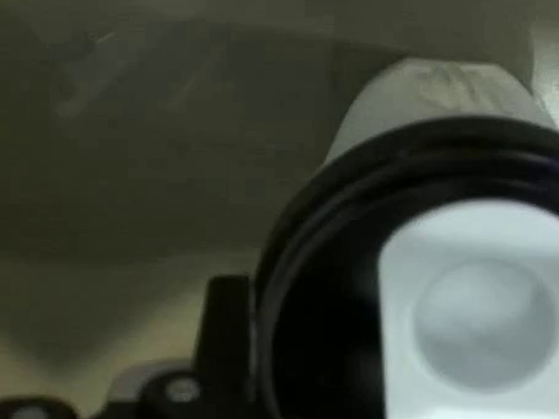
[INFO] camera depth of pixel x=336, y=227: 158 millimeters.
[INFO] pixel x=111, y=285 z distance from camera: 353 millimeters.
[INFO] depth to pixel x=294, y=417: 167 millimeters.
[INFO] pixel x=7, y=329 camera depth: 367 millimeters.
